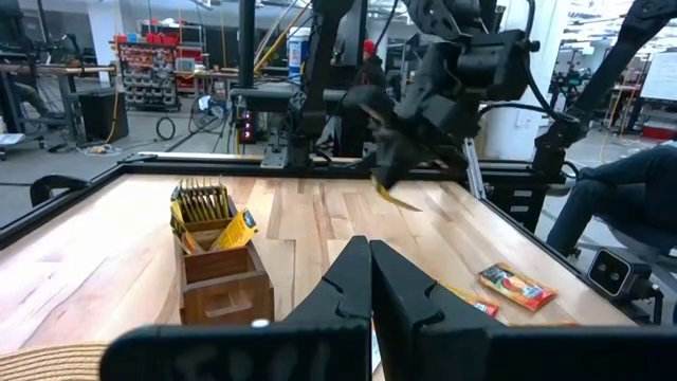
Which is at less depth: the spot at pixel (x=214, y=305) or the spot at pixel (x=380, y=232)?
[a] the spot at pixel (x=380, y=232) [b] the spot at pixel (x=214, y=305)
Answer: [b] the spot at pixel (x=214, y=305)
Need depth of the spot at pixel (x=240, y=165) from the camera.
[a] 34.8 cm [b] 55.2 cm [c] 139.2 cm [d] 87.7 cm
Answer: [d] 87.7 cm
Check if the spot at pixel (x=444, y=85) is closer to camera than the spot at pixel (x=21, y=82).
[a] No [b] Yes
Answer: [b] Yes
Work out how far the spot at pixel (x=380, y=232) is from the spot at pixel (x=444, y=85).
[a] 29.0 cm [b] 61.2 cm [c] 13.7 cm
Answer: [a] 29.0 cm
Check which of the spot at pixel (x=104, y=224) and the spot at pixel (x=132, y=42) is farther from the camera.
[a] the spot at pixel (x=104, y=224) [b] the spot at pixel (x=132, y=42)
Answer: [b] the spot at pixel (x=132, y=42)
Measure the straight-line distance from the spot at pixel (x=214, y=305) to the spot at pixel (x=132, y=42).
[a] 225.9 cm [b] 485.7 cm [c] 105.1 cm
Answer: [b] 485.7 cm
